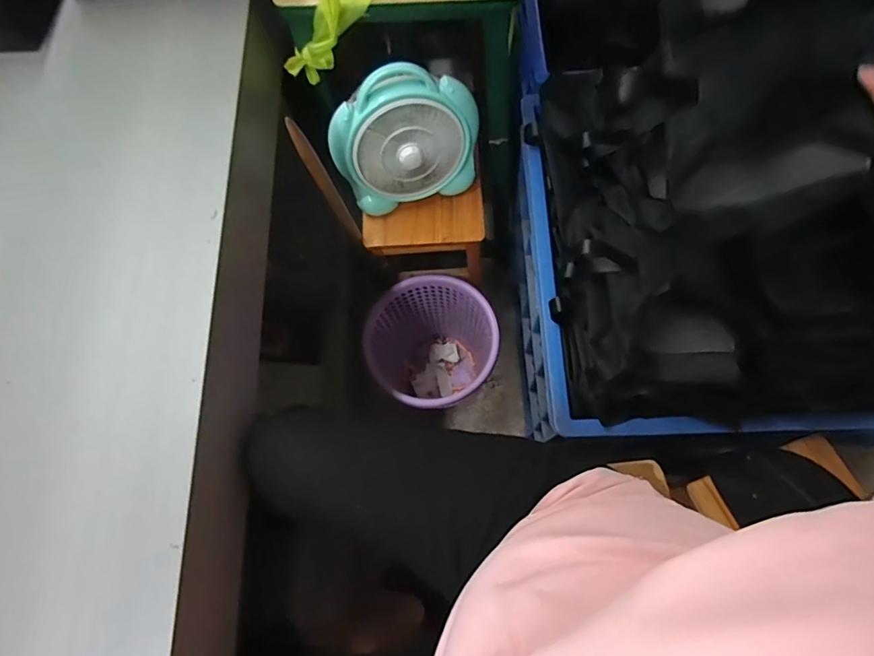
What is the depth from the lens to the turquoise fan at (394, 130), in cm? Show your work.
Edges: (387, 63), (387, 214)
Real size parallel to the image plane ≈ 25.3 cm
Apparent size = 214 - 63 = 151 px
Focal length ≈ 470 px
Distance = focal length · real size / apparent size = 470 · 25.3 / 151 = 78.7 cm
